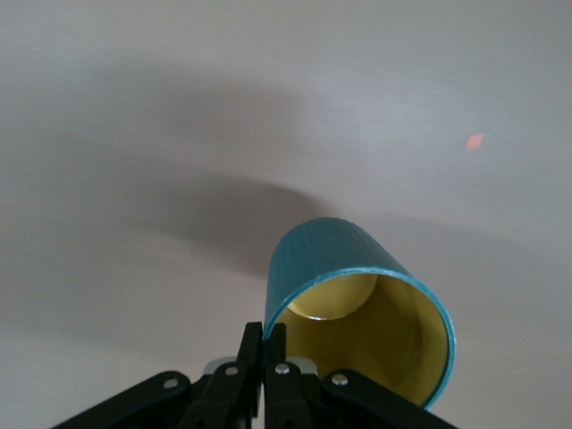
* **the cup at (x=331, y=254) depth value (inches):** 6.0
* **point (x=309, y=117) distance from viewpoint (inches):** 10.4
* **distance from camera to point (x=483, y=205) (inches):** 11.0
